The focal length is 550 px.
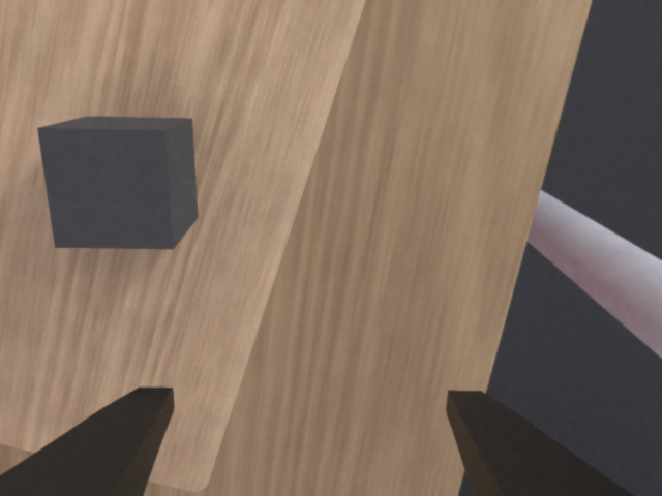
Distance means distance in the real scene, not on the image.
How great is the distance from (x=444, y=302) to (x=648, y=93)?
1.142m

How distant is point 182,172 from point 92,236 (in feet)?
0.154

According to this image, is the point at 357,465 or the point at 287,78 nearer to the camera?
the point at 287,78

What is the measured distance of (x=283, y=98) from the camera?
26.2 centimetres

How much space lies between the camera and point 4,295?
0.956ft

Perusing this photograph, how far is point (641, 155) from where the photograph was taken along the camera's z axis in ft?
4.029

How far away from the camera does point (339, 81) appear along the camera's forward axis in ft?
0.853

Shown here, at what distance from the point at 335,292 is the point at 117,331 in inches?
4.74

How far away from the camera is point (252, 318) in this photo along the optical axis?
0.298 meters

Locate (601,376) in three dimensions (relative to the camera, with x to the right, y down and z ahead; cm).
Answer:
(69.2, 32.9, 141.0)

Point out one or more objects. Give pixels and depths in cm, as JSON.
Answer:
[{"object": "cube", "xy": [120, 181], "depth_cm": 22.3}]

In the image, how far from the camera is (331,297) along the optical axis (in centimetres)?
29.6

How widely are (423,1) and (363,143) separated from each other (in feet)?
0.225

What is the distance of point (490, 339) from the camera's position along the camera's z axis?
1.002 ft

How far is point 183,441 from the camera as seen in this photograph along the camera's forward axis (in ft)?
1.060

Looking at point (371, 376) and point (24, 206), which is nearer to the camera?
point (24, 206)

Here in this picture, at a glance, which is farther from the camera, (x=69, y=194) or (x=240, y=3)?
(x=240, y=3)

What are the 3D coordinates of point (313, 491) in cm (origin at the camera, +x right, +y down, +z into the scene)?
(-1.0, 14.9, 33.7)
